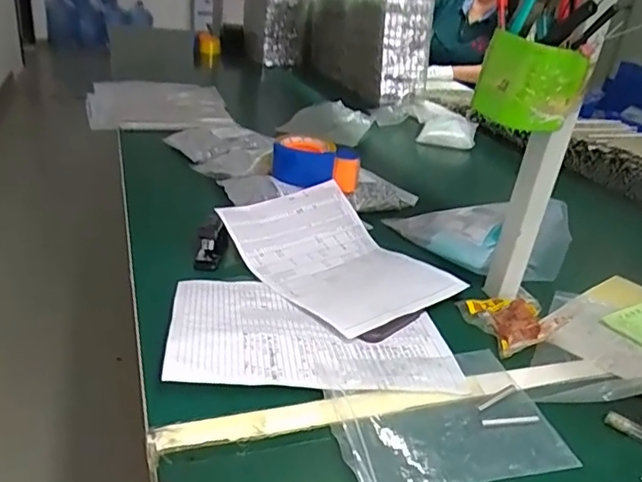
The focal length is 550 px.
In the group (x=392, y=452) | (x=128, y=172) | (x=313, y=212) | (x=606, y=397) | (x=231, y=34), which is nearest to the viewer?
(x=392, y=452)

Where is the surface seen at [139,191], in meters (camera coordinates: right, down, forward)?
(-0.366, -0.100, 1.115)

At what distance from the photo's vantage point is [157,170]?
1.13 meters

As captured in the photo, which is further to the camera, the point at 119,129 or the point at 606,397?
the point at 119,129

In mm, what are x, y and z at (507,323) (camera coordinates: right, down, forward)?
(213, 94, 636)

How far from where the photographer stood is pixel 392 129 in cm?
160.5

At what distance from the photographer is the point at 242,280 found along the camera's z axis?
2.291ft

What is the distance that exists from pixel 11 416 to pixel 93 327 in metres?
0.41

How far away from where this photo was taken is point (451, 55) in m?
2.73

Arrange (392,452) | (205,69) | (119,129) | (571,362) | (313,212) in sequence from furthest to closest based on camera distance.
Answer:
(205,69) > (119,129) > (313,212) > (571,362) > (392,452)

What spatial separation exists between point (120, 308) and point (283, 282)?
1.57m

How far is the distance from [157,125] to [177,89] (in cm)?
42.4

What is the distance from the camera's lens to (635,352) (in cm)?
62.8

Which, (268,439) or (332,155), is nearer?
(268,439)

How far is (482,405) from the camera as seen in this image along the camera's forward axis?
0.53 m

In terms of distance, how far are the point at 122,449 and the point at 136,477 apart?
0.12 metres

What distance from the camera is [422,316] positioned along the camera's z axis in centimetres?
65.9

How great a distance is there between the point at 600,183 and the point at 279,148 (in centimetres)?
80.1

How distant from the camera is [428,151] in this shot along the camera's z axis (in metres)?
1.47

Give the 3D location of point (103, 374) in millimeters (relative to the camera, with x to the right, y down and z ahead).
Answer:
(-819, 502, 2083)

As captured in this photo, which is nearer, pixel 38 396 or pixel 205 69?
pixel 38 396

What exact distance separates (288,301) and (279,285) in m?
0.04

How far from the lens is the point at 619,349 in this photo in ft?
2.09
